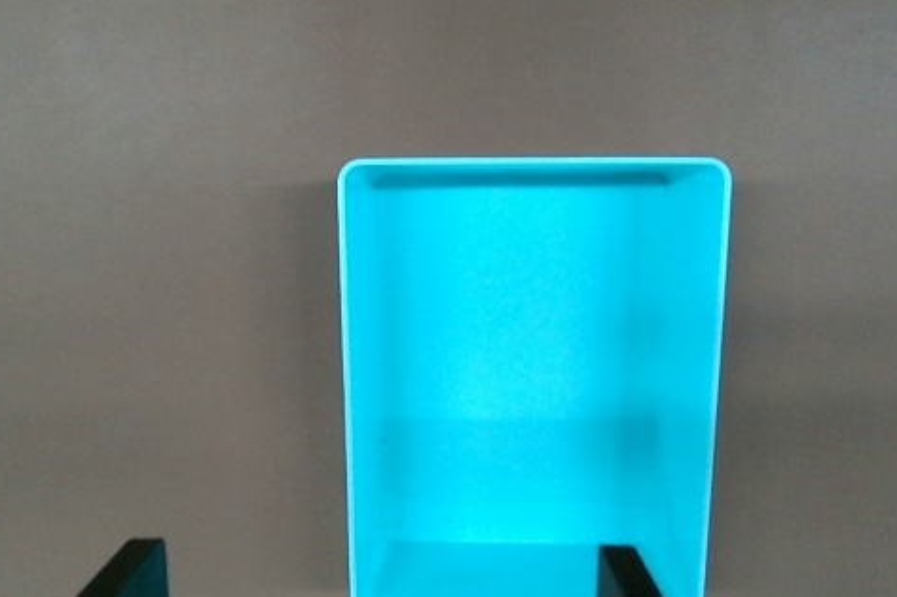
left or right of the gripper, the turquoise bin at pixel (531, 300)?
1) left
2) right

2)

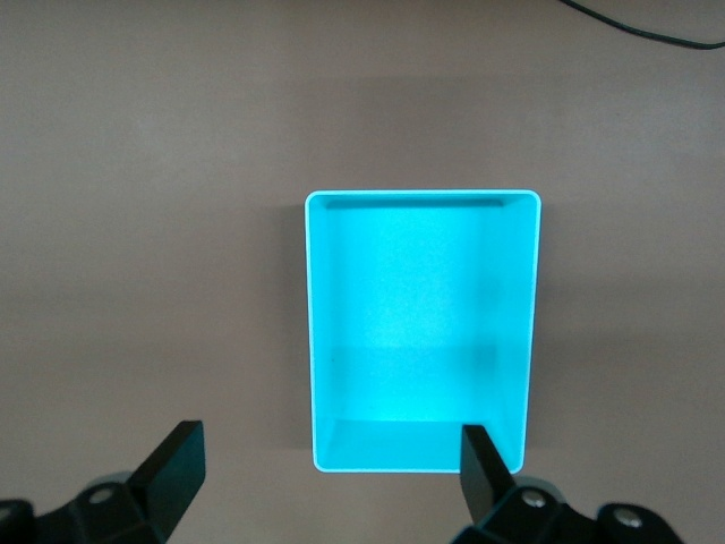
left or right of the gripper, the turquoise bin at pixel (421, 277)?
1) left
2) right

2)

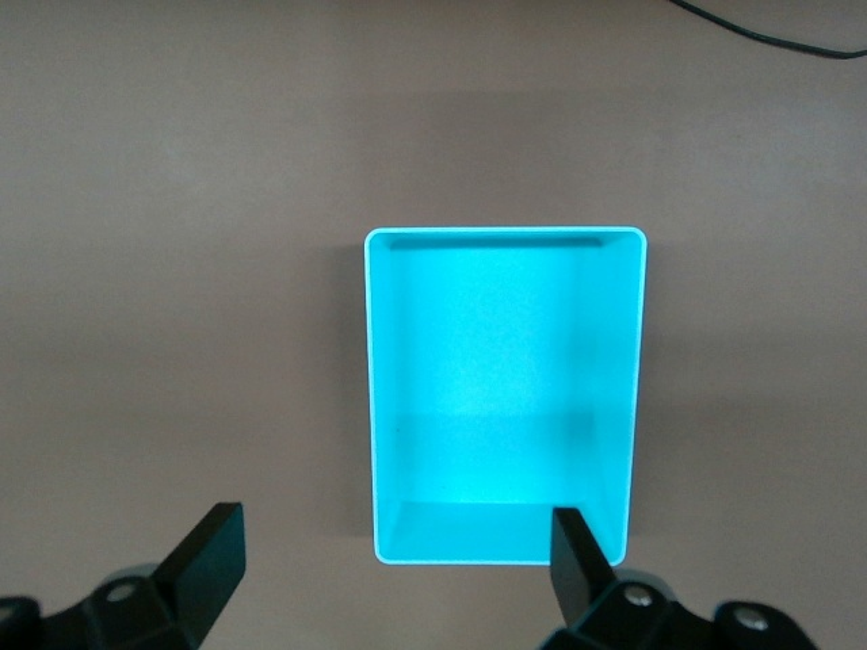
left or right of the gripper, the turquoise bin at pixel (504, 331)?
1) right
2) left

1)

